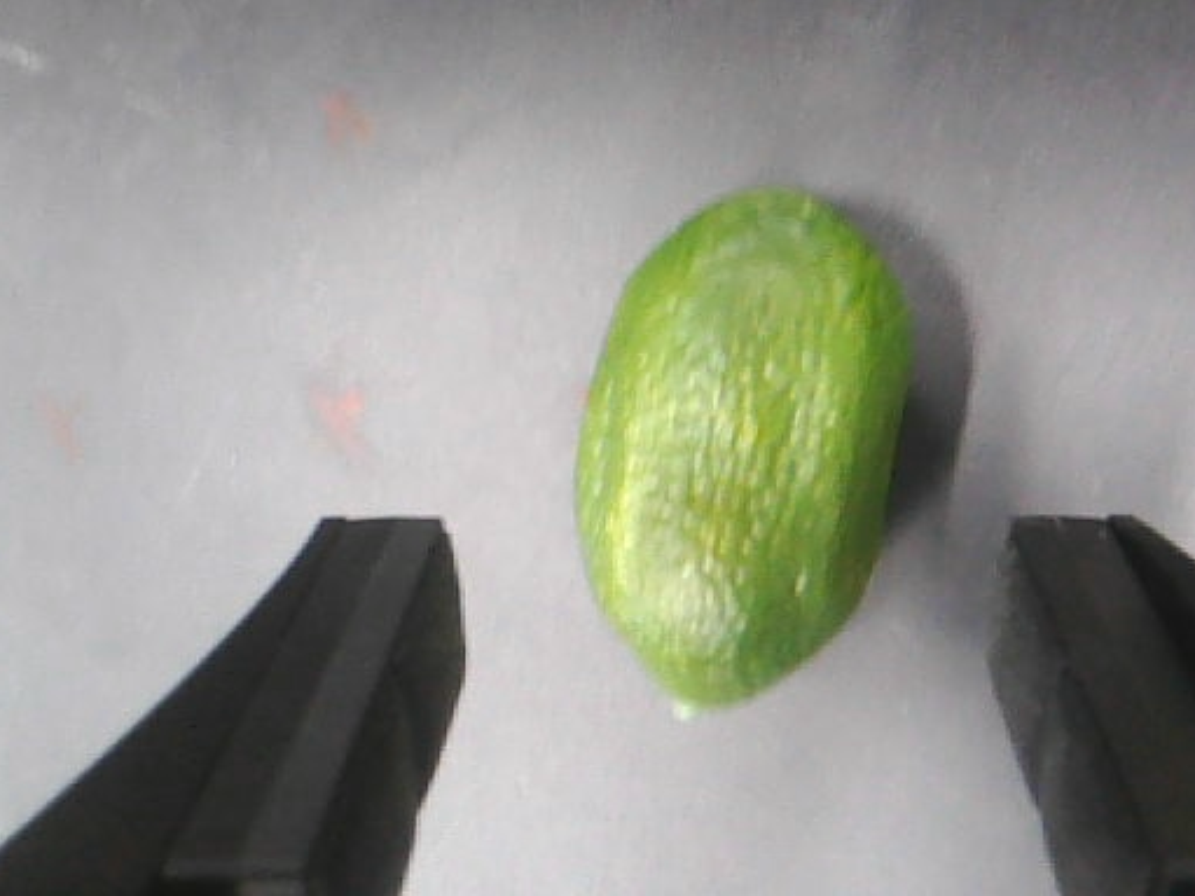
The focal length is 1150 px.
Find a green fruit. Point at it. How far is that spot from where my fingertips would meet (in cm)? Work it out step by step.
Where the fingertips would meet: pixel (720, 580), depth ≈ 12.0 cm
Green fruit: pixel (749, 391), depth ≈ 16.8 cm
Ahead = object depth − fingertip depth = 16.8 − 12.0 = 4.8 cm
Right of the fingertips ≈ 0.4 cm
Down from the fingertips ≈ -1.6 cm
Total distance = √(ahead² + right² + down²) = √(4.8² + 0.4² + (-1.6)²) = 5.1 cm
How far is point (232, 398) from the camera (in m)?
0.237
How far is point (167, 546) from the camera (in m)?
0.238
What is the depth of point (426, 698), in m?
0.129
